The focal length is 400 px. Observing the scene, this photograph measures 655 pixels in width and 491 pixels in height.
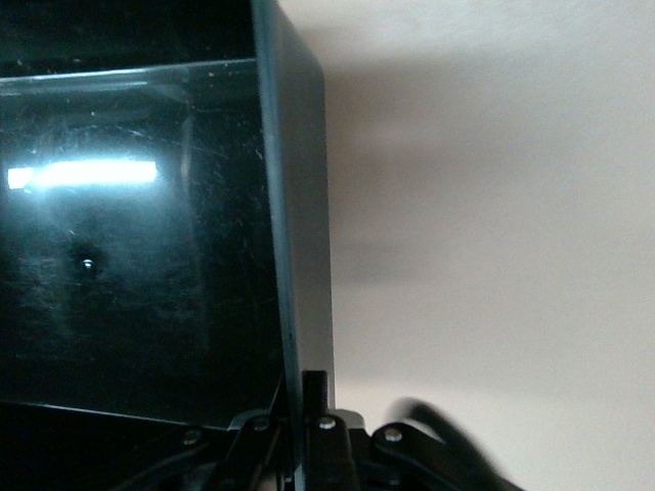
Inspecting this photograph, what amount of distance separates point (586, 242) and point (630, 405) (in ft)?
0.43

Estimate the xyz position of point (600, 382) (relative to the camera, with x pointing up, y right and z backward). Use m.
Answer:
(-0.092, 0.184, -0.267)

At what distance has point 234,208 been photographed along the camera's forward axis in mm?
226

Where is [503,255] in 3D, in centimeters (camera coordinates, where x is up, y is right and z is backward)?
(-0.5, 10.6, -24.3)

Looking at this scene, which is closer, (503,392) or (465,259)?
(465,259)

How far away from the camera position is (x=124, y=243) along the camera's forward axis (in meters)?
0.24

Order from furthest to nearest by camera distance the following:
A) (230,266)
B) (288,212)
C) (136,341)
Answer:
(136,341)
(230,266)
(288,212)

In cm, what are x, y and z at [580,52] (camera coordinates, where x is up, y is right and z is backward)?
(9.5, 12.2, -19.1)

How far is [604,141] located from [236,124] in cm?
19.4

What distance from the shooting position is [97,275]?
0.25 m

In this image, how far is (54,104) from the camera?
225 mm

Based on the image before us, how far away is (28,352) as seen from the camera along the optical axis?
0.905ft

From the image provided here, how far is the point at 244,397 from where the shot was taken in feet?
0.83

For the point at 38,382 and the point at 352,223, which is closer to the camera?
the point at 352,223

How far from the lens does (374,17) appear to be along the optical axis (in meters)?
0.20

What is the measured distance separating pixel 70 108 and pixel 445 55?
8.29 inches

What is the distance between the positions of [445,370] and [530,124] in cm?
17.7

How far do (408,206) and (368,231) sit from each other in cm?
3.0

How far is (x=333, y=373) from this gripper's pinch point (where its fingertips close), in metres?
0.05

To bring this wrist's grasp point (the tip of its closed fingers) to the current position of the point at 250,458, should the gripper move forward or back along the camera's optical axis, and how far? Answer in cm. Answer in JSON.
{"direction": "back", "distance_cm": 6.9}

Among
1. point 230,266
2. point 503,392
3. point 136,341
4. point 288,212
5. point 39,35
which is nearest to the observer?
point 288,212

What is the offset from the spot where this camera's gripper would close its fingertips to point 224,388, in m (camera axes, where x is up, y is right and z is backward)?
(-0.032, -0.057, -0.092)

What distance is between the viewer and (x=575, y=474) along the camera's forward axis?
307mm

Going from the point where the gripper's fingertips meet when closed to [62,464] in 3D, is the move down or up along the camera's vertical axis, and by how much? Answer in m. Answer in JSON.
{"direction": "down", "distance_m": 0.070}

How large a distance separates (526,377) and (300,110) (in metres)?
0.25

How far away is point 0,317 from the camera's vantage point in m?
0.27

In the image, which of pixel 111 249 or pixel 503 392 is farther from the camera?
pixel 503 392
